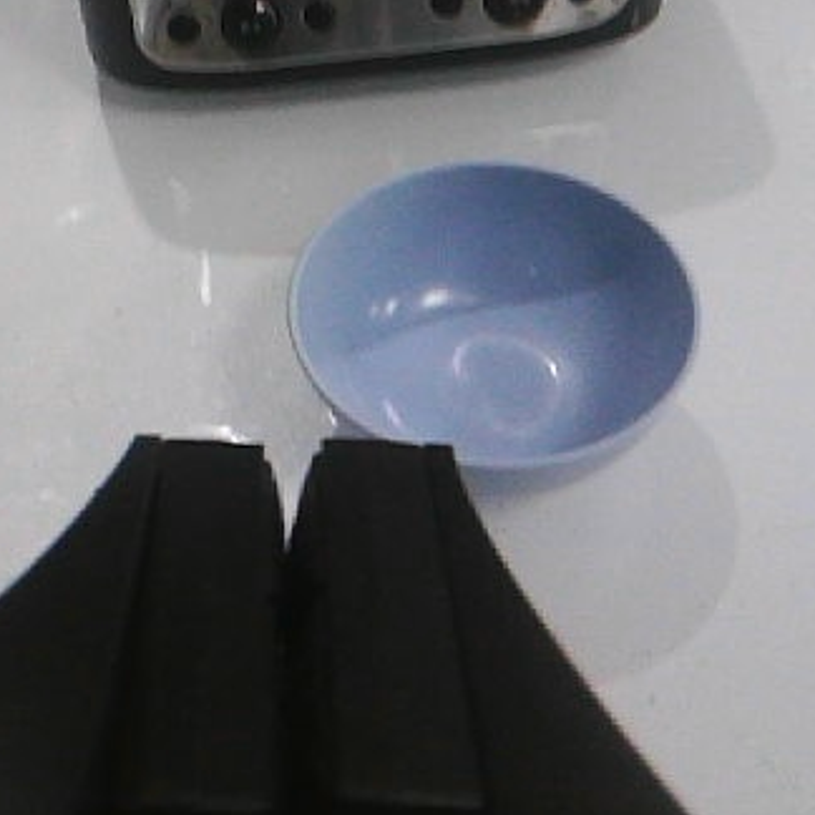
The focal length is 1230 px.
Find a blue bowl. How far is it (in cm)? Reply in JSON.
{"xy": [496, 313], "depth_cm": 46.4}
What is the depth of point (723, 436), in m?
0.436
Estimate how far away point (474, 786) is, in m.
0.074
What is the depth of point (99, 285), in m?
0.504
